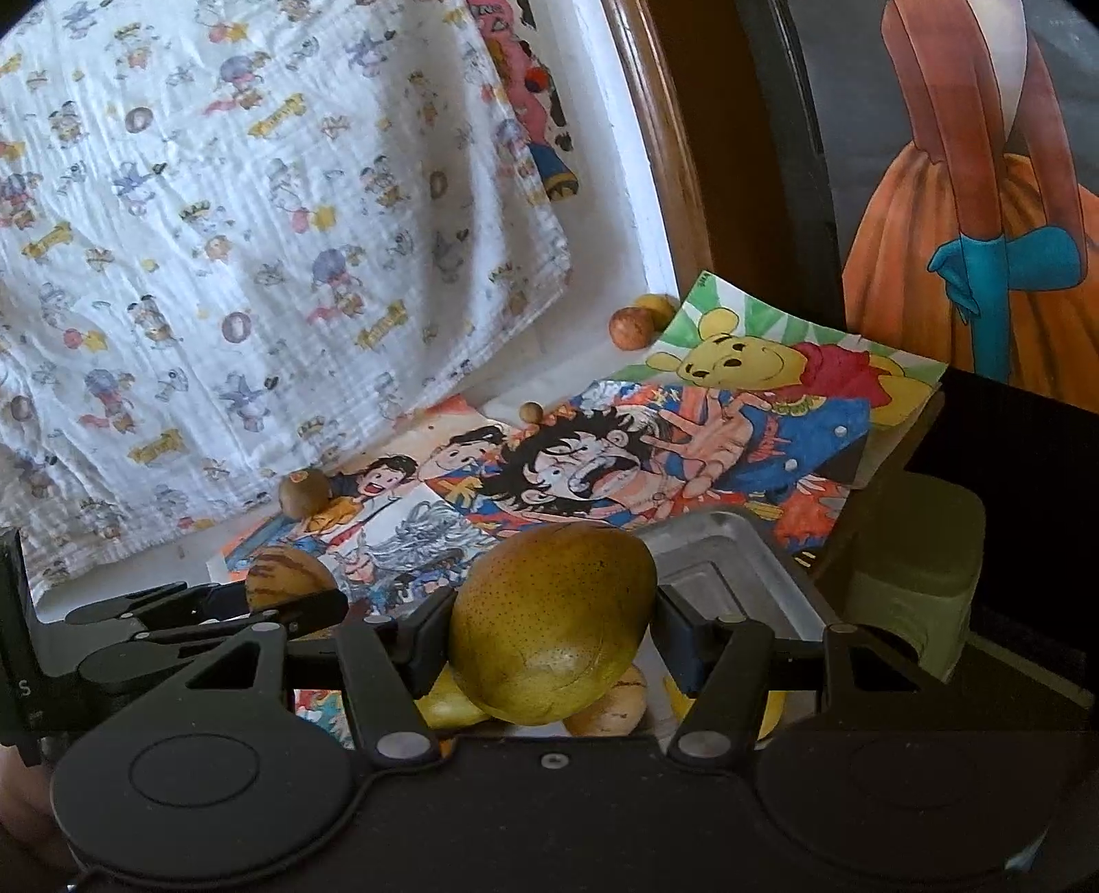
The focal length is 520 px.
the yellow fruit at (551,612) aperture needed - 0.044 m
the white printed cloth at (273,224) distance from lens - 0.450 m
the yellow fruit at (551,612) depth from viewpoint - 0.108 m
